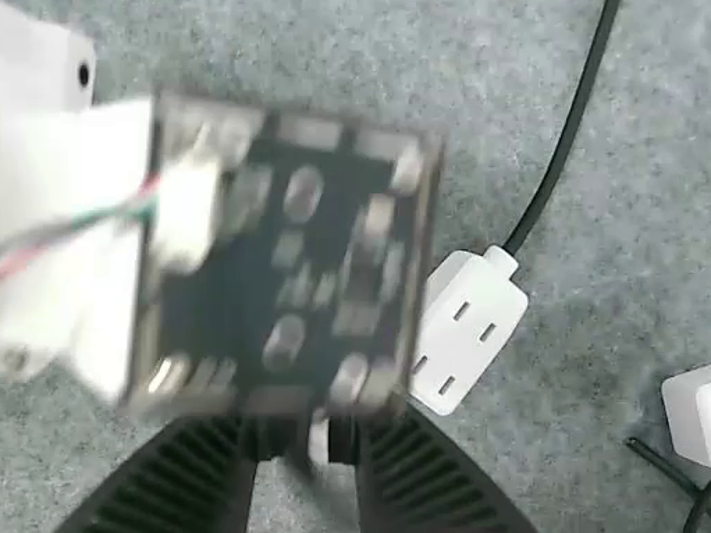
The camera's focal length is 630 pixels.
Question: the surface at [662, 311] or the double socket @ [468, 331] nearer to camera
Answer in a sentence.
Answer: The double socket @ [468, 331] is closer.

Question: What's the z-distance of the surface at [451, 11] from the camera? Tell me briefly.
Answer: Close to 0.219 meters.

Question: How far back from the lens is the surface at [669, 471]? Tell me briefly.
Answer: 0.232 meters or so.

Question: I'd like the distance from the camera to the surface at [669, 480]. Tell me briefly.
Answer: Somewhere near 0.236 meters.

